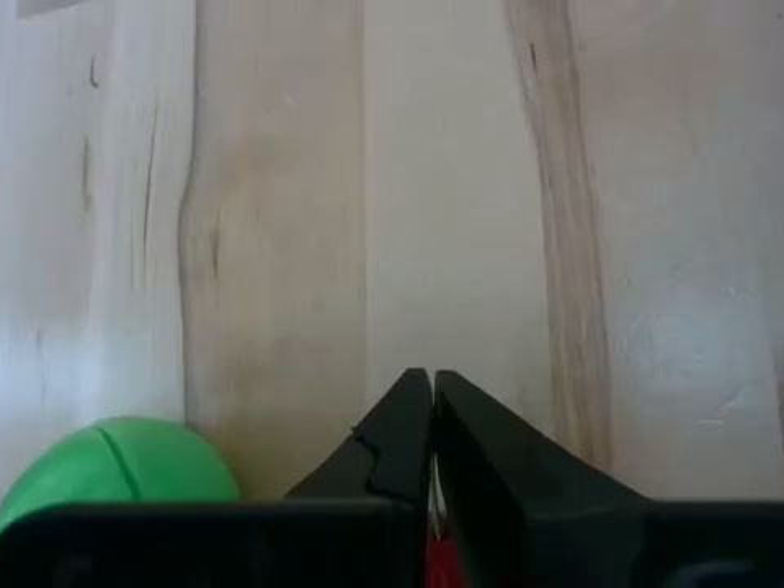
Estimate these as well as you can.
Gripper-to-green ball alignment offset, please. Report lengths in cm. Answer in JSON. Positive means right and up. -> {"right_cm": -6, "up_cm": -1}
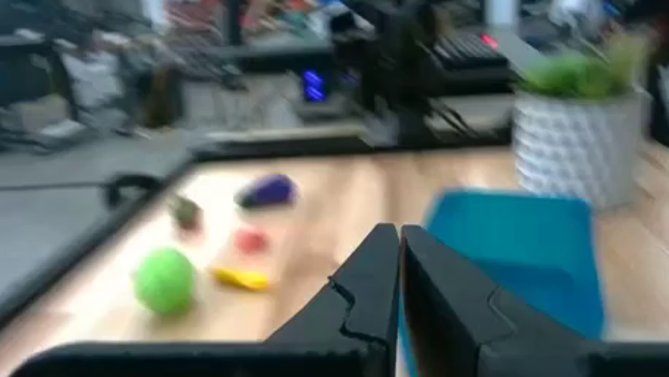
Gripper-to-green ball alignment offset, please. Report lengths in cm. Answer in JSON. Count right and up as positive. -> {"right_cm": -17, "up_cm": -17}
